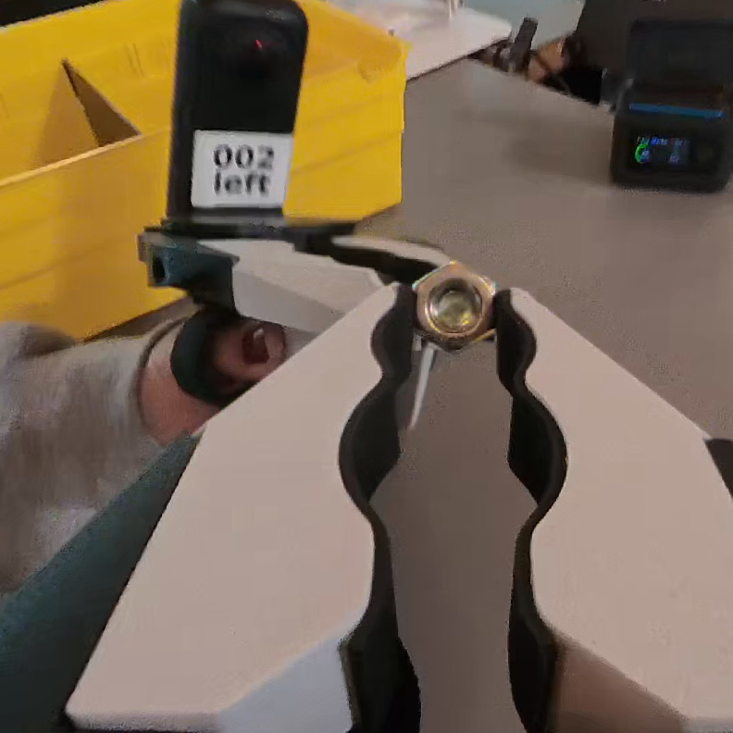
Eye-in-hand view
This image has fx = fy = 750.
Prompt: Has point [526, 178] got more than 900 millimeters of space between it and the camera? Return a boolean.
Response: false

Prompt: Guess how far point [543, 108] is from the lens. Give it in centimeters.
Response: I'd estimate 56.9 centimeters.

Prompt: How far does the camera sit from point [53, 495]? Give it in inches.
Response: Roughly 11.6 inches from the viewpoint.

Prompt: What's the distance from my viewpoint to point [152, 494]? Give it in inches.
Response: That's 3.6 inches.

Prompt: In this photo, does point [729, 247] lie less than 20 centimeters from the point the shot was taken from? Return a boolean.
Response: false

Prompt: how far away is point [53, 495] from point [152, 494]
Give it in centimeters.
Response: Close to 22.4 centimeters.

